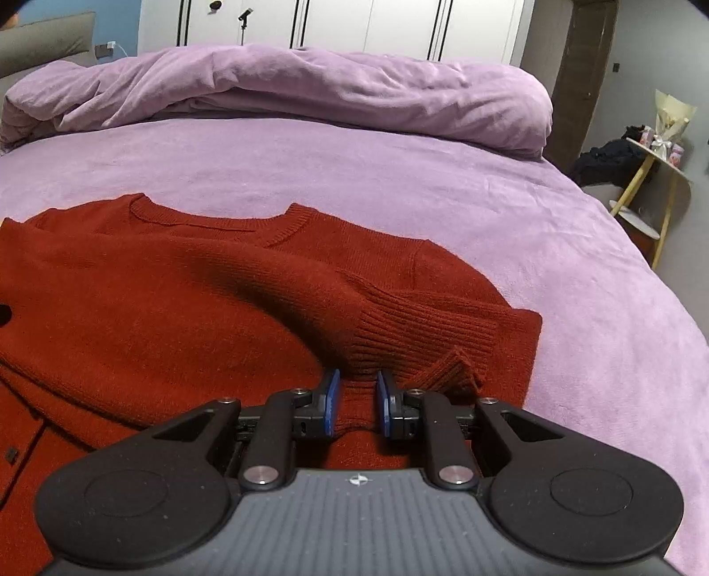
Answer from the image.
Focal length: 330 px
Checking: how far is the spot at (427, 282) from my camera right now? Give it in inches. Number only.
7.6

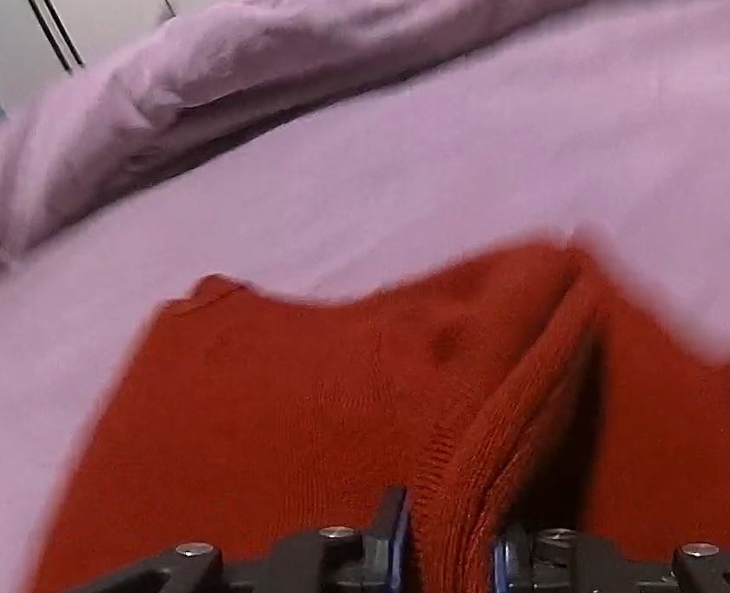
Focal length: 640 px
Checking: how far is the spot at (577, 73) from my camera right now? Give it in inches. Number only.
19.2

